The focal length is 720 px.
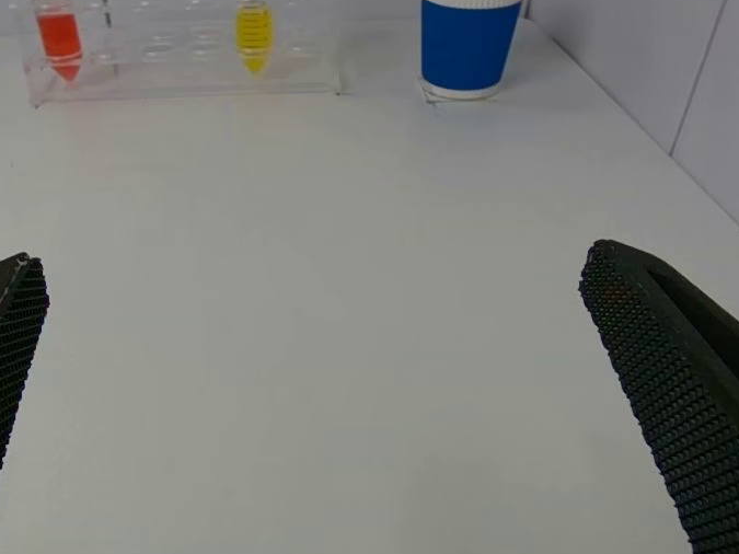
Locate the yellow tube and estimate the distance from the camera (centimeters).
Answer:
[252,29], 51.7 centimeters

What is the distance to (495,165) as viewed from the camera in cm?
46.2

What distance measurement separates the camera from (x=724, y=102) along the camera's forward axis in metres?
0.432

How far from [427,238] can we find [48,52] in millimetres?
323

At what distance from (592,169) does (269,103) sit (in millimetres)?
227

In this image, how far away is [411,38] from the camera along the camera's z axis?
0.645 meters

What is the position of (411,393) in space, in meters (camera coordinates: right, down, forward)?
(0.016, 0.048, 0.297)

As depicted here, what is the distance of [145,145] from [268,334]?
21.1cm

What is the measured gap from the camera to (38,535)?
22.8 cm

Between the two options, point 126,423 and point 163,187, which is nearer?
point 126,423

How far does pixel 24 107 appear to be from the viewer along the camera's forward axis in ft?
1.666

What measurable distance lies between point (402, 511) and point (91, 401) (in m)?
0.132

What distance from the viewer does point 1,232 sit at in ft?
1.229

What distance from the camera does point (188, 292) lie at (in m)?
0.341

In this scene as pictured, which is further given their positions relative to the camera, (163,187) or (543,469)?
(163,187)

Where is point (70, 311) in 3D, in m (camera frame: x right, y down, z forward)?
(-0.143, 0.016, 0.325)

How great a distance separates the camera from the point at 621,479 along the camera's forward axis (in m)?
0.271

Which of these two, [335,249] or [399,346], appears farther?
[335,249]
